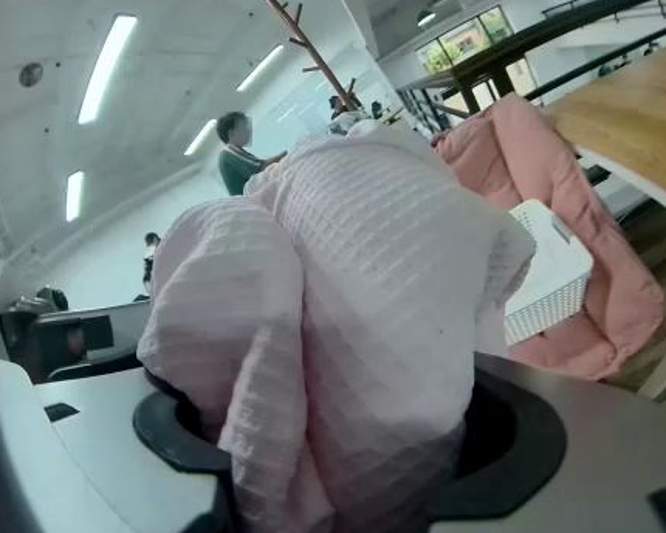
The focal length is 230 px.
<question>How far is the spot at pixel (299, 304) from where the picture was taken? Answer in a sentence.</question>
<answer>From where the picture was taken, the spot at pixel (299, 304) is about 2.8 inches away.</answer>
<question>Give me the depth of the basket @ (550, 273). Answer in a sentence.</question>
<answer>Relative to the camera, the basket @ (550, 273) sits at a depth of 17.7 inches.</answer>
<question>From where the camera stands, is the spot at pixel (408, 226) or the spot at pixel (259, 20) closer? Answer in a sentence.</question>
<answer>Of the spot at pixel (408, 226) and the spot at pixel (259, 20), nearest the camera position is the spot at pixel (408, 226).</answer>
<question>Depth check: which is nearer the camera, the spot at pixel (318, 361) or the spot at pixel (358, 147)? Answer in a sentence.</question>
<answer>Checking the spot at pixel (318, 361) against the spot at pixel (358, 147), the one with less depth is the spot at pixel (318, 361).</answer>
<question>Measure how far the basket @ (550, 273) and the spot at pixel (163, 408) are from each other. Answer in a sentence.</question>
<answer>From the basket @ (550, 273) to the spot at pixel (163, 408) it is 27.5 inches.</answer>
